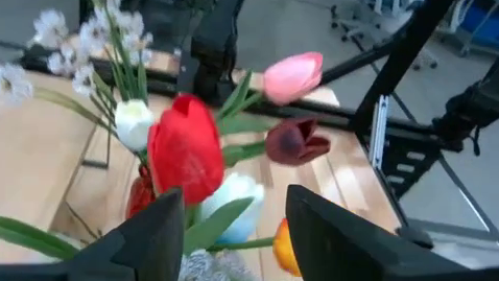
Q: If a fog effect that thickens with distance were added to this image, which of the white tulip at pixel (135,117) or the green leaf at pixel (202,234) would stay more clearly visible?
A: The green leaf
Q: Drag the white tulip at pixel (135,117) horizontally toward the nearest side edge of the frame. Which of its sides is at the front, right or left?
A: Left
Q: If you had to nudge the white tulip at pixel (135,117) into the gripper's reach, which direction, right or left, in the camera frame would you nudge it?
A: Right
